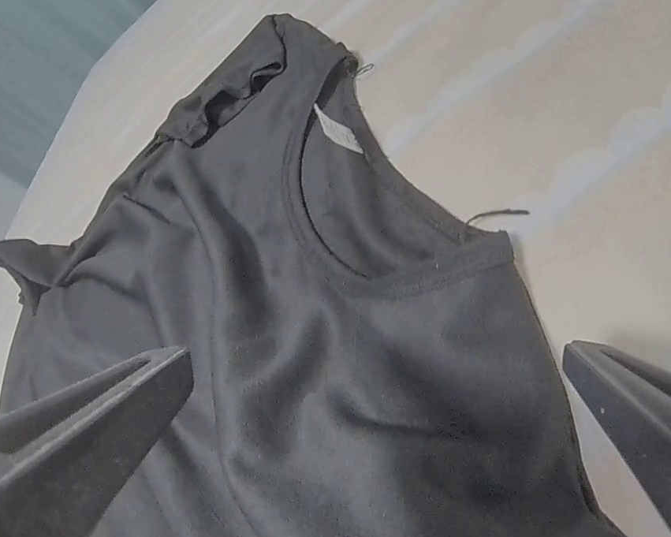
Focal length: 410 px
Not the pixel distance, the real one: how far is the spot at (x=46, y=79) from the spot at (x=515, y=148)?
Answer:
2.17 m
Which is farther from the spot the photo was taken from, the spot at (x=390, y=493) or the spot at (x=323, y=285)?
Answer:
the spot at (x=323, y=285)
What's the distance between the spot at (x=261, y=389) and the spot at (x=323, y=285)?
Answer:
0.06 m
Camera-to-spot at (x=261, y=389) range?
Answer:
0.19 m
